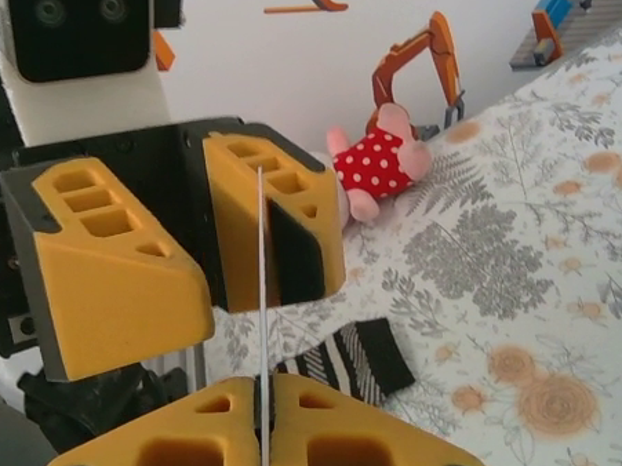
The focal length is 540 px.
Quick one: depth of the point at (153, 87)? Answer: 17.8 centimetres
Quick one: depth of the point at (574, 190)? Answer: 49.4 centimetres
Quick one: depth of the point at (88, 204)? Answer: 12.8 centimetres
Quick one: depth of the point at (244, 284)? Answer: 16.2 centimetres
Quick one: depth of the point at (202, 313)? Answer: 11.1 centimetres
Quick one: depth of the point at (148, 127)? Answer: 17.1 centimetres
